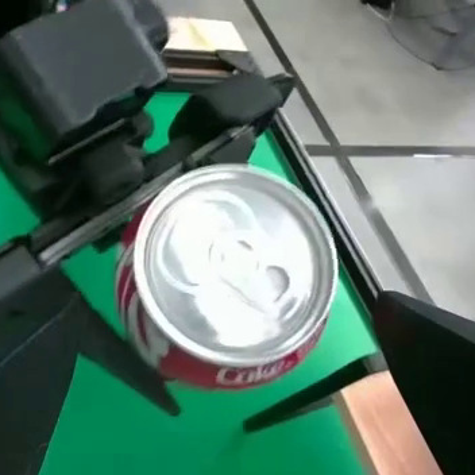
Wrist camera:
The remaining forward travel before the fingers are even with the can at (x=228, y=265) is 11 millimeters.
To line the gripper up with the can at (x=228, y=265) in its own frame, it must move 8 millimeters up.
